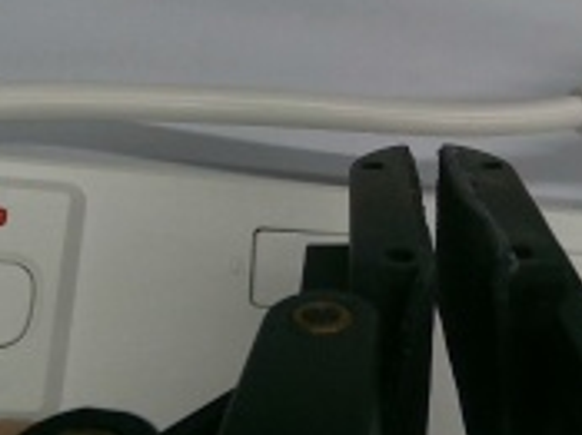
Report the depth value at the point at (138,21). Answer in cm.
16.0 cm
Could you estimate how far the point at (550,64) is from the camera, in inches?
6.8 in
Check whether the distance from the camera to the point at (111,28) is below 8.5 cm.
No
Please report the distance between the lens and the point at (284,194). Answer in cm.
13.0 cm
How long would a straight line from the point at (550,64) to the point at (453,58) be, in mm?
25 mm
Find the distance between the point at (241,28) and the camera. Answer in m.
0.163 m
